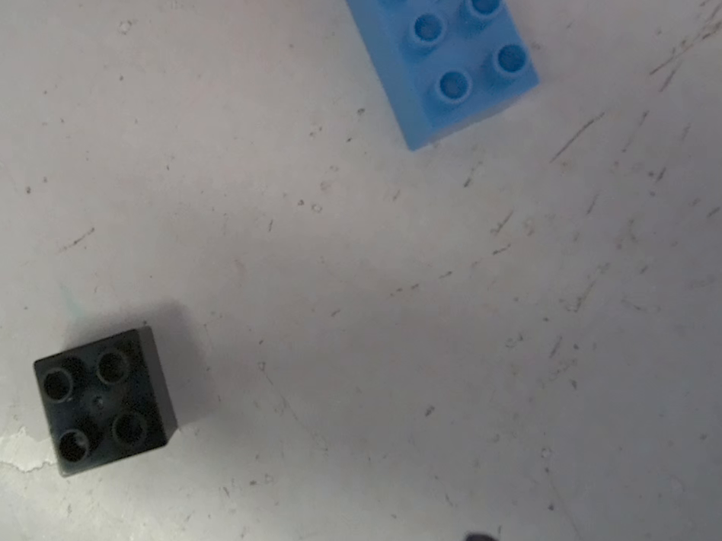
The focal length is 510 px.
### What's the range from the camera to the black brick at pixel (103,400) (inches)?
5.1 inches

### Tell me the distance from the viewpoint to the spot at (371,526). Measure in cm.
16.3 centimetres

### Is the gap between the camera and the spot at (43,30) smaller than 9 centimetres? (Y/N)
N

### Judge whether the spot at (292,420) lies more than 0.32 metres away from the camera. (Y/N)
N

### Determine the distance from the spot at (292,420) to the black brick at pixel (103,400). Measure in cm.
5.8 centimetres

